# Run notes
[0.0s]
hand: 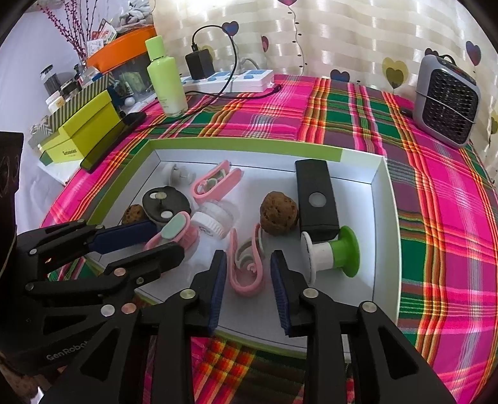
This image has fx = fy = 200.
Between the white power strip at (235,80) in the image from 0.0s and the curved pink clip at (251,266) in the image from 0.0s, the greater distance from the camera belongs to the white power strip.
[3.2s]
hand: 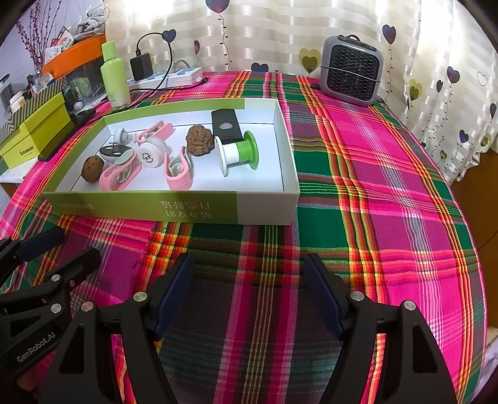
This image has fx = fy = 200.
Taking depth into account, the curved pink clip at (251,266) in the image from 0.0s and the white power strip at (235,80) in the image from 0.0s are 13 inches apart.
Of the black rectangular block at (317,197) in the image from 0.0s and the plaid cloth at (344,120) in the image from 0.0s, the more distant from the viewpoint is the plaid cloth.
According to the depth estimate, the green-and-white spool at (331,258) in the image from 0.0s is 4 inches from the camera.
